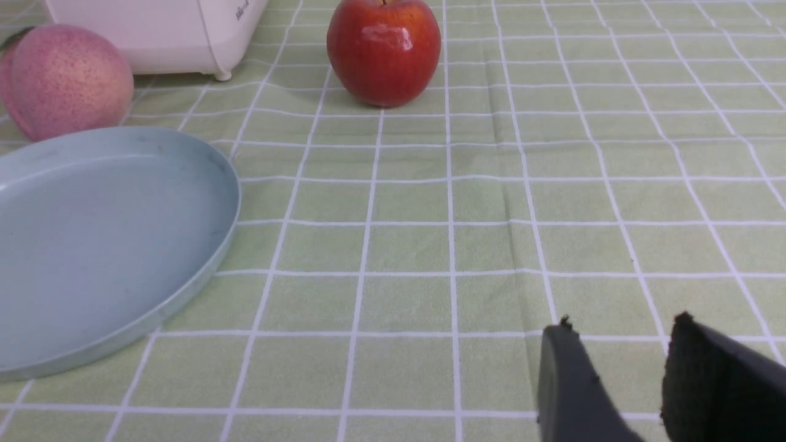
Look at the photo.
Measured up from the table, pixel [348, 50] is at 4.8 cm.
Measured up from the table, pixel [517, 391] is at 0.0 cm.
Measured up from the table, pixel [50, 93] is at 5.0 cm.
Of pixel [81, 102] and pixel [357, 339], pixel [81, 102] is higher.
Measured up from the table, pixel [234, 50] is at 3.0 cm.
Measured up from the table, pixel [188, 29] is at 5.5 cm.
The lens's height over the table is 21.4 cm.
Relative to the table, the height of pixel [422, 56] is 4.2 cm.
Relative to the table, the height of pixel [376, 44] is 5.5 cm.
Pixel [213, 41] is 4.5 cm above the table.
